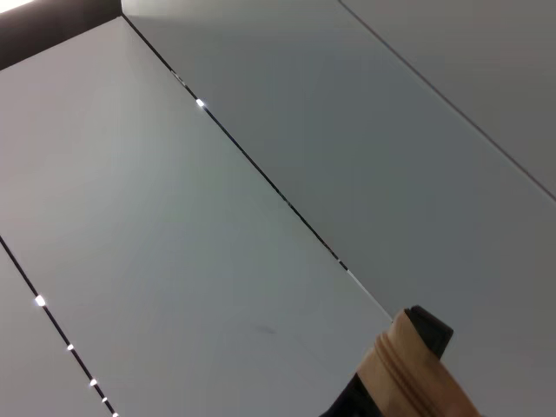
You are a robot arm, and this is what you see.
Tell me the distance between the camera and pixel (199, 82). About 35.9 inches.
Which of pixel (325, 321) and pixel (411, 46) is at the greater distance from the camera? Pixel (325, 321) is farther.
From this vantage point, how far off is pixel (475, 137)? I'd say 20.2 inches.
Please estimate how far pixel (411, 46) lies from pixel (28, 376). About 25.9 inches, straight-line.
Roughly how much farther back than pixel (28, 376) is pixel (294, 204)? 5.3 inches more distance.
What's the distance from my viewpoint to pixel (23, 96)? Pixel (23, 96) sits about 36.1 inches away.
